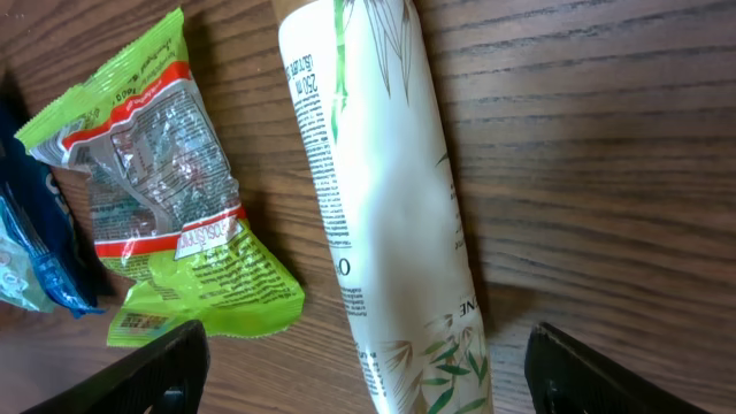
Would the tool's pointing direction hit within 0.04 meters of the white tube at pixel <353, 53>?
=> No
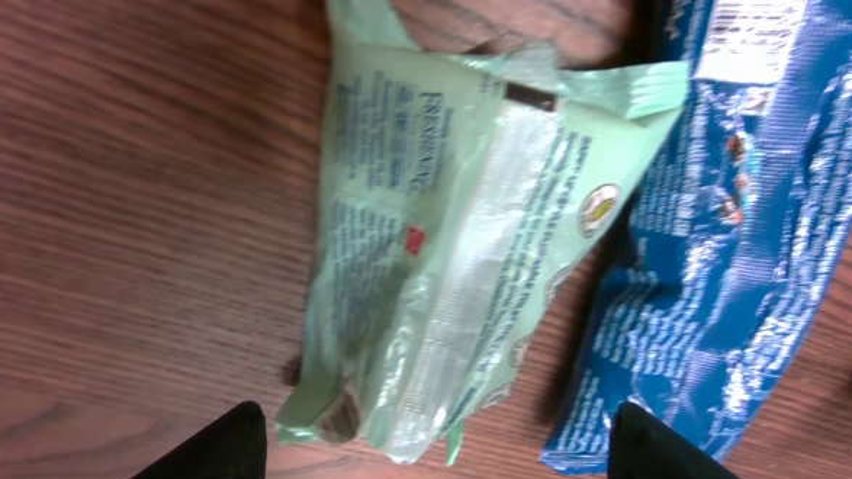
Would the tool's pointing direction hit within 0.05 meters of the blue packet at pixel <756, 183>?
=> No
